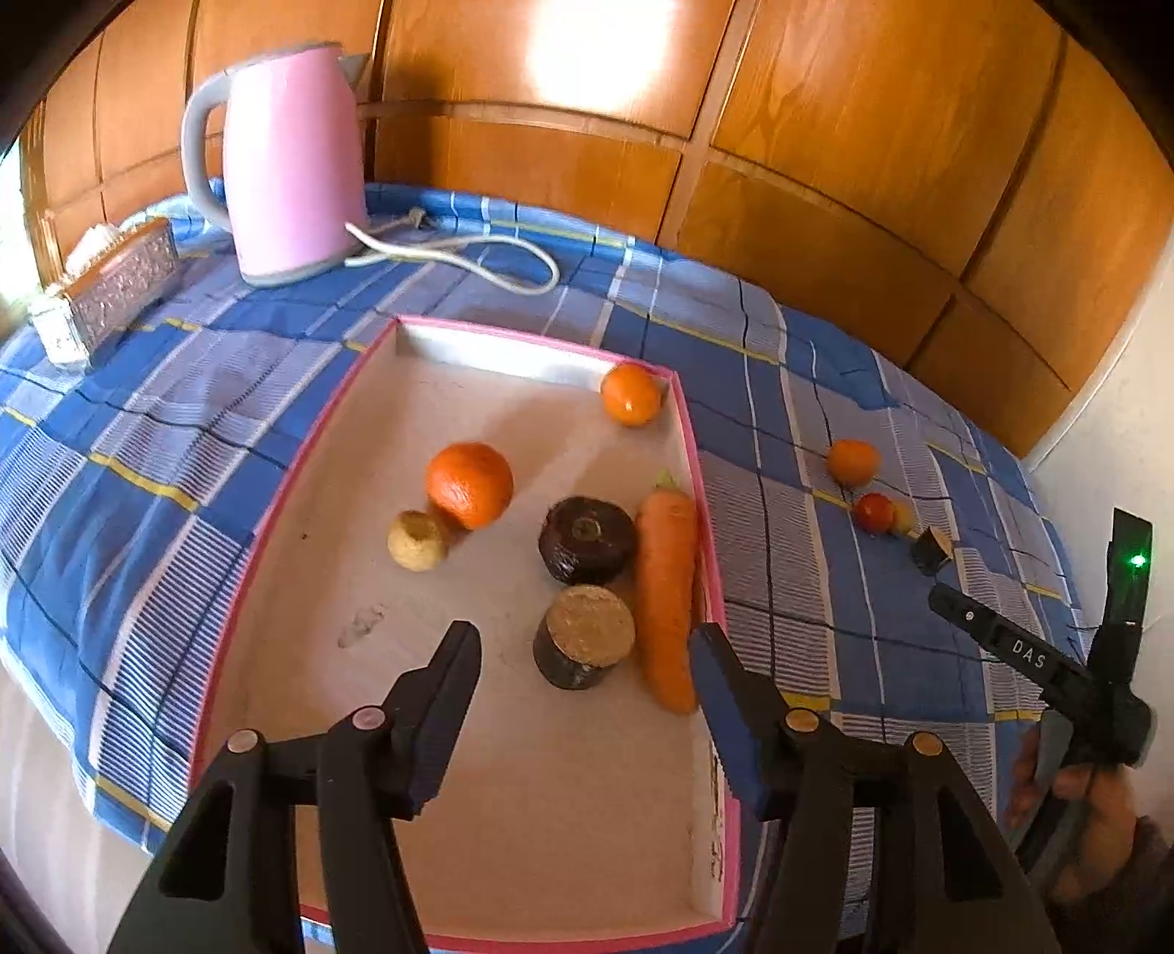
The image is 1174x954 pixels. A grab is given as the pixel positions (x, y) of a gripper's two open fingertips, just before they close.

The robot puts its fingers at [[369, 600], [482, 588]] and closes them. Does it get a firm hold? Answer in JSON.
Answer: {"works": false, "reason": "slips"}

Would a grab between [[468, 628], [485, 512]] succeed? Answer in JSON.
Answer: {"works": false, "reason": "misses"}

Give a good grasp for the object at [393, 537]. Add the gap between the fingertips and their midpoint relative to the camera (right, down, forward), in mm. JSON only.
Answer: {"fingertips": [[366, 562], [473, 548]], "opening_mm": 48, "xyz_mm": [-71, 19, 186]}

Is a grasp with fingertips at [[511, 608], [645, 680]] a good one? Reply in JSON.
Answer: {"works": true}

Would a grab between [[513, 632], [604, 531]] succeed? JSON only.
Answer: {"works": false, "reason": "slips"}

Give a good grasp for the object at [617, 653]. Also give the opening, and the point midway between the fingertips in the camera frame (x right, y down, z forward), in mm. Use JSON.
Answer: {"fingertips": [[521, 606], [635, 682]], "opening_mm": 57, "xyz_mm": [-2, 54, 178]}

